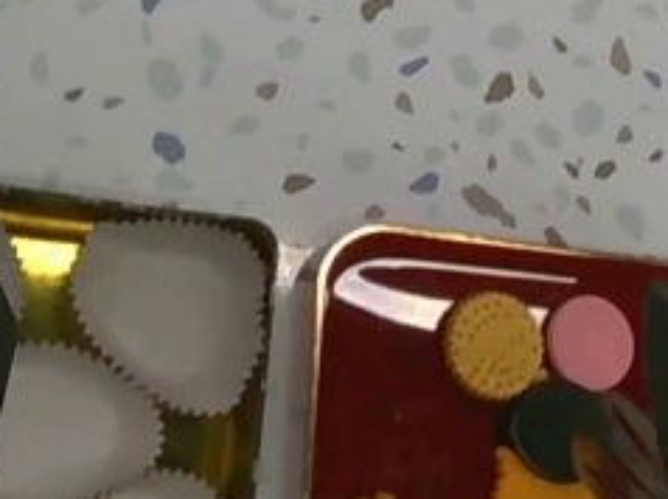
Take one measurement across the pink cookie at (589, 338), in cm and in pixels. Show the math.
True size ≈ 4.3 cm
Edge pixels: (589, 295), (589, 388)
Size in pixels = 388 − 295 = 93 px
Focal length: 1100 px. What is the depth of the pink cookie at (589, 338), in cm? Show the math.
Depth = focal length × true size ÷ size in pixels = 1100 × 4.3 ÷ 93 = 50.9 cm
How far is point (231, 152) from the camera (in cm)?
48.7
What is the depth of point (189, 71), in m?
0.490
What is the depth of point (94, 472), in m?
0.406
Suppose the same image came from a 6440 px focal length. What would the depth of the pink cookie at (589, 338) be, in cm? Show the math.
Depth = focal length × true size ÷ size in pixels = 6440 × 4.3 ÷ 93 = 297.8 cm
